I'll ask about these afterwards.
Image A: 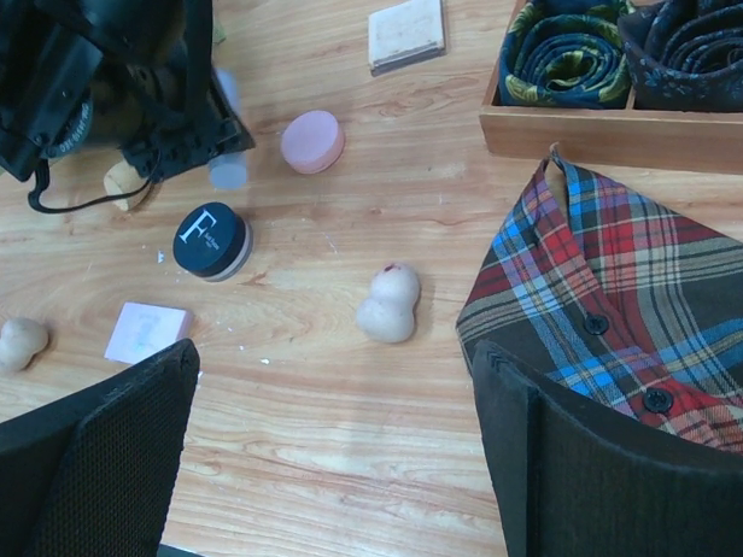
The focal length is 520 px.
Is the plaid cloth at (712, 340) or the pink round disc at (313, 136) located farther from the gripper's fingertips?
The pink round disc
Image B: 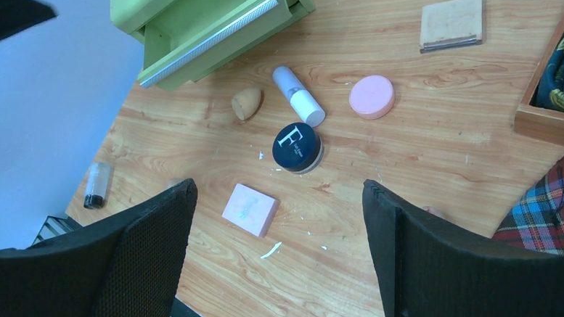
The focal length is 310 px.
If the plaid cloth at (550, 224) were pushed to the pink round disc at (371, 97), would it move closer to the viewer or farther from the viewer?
Farther
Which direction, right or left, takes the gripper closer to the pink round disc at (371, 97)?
Right
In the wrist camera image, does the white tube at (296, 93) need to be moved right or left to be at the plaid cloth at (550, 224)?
Right
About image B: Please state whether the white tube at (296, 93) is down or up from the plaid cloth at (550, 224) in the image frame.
Up
